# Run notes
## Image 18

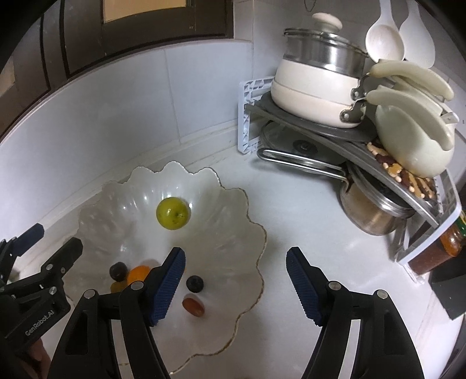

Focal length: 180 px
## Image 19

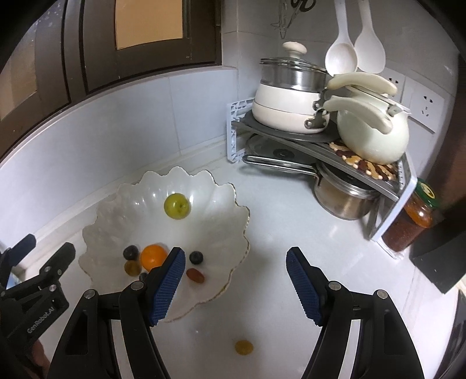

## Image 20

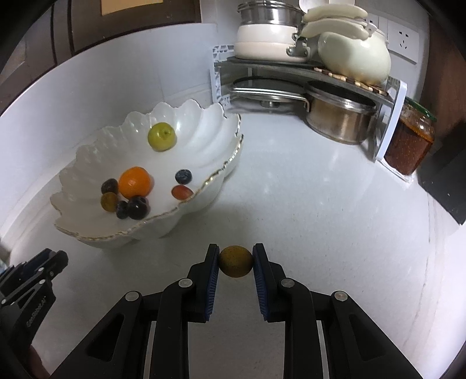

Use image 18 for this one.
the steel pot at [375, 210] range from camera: 218 millimeters
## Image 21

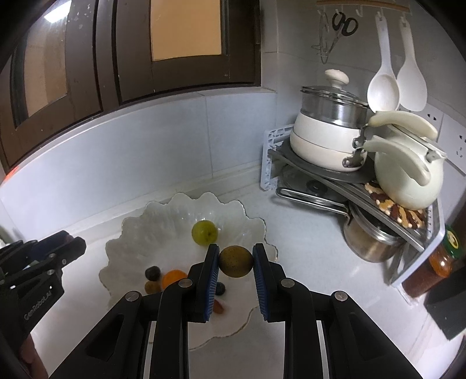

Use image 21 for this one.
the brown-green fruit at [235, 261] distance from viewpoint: 103 millimeters
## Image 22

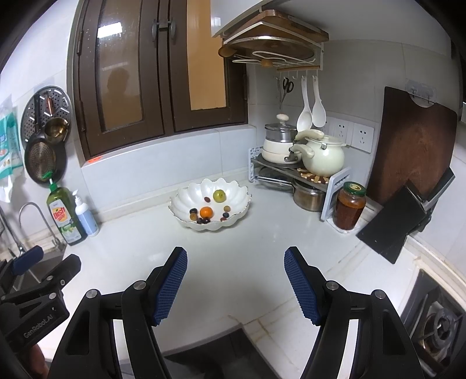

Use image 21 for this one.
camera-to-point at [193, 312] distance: 60 millimeters
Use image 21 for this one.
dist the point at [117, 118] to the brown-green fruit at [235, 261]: 324 millimeters
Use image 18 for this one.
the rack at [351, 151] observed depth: 199 millimeters
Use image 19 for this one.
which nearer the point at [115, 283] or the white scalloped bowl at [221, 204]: the point at [115, 283]
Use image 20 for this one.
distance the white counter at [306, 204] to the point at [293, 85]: 399 millimeters
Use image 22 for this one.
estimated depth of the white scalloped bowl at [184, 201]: 656 millimeters
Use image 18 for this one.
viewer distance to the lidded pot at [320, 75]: 182 millimeters
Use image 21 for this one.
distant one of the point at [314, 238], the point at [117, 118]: the point at [314, 238]
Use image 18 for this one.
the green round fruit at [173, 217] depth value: 238 millimeters
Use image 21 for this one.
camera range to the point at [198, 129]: 351 millimeters
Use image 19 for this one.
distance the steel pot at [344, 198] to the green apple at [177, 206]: 312 millimeters
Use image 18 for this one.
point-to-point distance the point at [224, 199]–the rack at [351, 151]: 187 millimeters
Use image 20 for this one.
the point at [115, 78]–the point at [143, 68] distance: 65 millimeters
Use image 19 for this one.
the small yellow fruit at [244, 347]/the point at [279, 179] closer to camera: the small yellow fruit at [244, 347]
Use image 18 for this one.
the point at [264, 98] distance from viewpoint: 290 millimeters
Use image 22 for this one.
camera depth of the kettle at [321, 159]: 526 millimeters
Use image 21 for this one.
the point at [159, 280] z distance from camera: 261 millimeters
